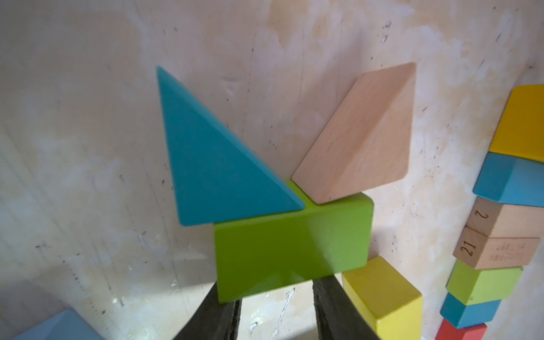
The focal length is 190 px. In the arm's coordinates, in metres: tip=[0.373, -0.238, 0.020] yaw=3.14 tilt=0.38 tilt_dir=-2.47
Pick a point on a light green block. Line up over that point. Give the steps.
Light green block: at (278, 250)
Spot straight below the gripper: (269, 259)
Error right in the image ≈ -0.005 m, after correcting for the viewing angle (in raw pixels, the point is right of the landing spot)
Error up in the image ≈ 0.028 m
Image right, in the arm's axes = (cos(yaw), sin(yaw)) = (cos(3.14), sin(3.14)) = (-1.000, 0.002)
Image up, in the arm's axes = (-sin(yaw), cos(yaw)) = (-0.002, -1.000)
Move = error right * image right + error up * image up = -0.005 * (-1.000, 0.002) + 0.028 * (-0.002, -1.000) = (0.005, -0.028) m
Goal = tip + move = (0.373, -0.238) + (0.005, -0.028) = (0.378, -0.266) m
Distance to move = sqrt(0.005^2 + (-0.028)^2) = 0.028 m
Lined up before the move (within 0.02 m)? 0.028 >= 0.02, so no
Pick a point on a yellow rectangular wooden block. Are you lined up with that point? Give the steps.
Yellow rectangular wooden block: at (386, 299)
Spot straight below the gripper: (269, 259)
Error right in the image ≈ 0.057 m
Error up in the image ≈ -0.019 m
Image right, in the arm's axes = (cos(yaw), sin(yaw)) = (cos(3.14), sin(3.14)) = (-1.000, 0.002)
Image up, in the arm's axes = (-sin(yaw), cos(yaw)) = (-0.002, -1.000)
Move = error right * image right + error up * image up = 0.057 * (-1.000, 0.002) + (-0.019) * (-0.002, -1.000) = (-0.057, 0.019) m
Goal = tip + move = (0.373, -0.238) + (-0.057, 0.019) = (0.316, -0.219) m
Distance to move = sqrt((-0.057)^2 + 0.019^2) = 0.060 m
Lined up (within 0.02 m)? 0.060 >= 0.02, so no
